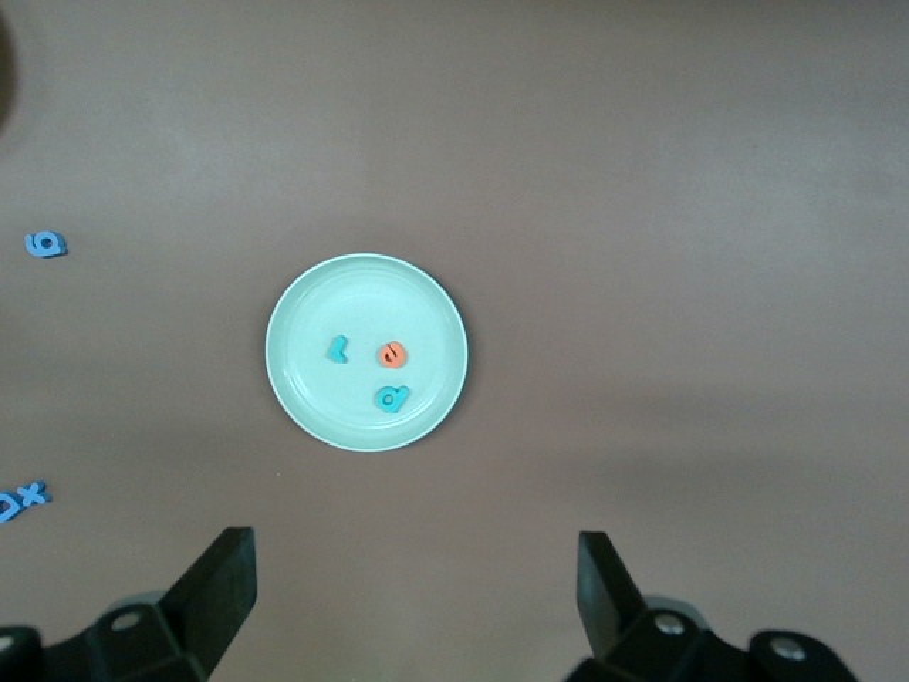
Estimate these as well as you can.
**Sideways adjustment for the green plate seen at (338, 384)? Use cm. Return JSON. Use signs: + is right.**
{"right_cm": -10.8}

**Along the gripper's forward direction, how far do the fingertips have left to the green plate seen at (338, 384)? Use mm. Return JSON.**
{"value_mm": 401}

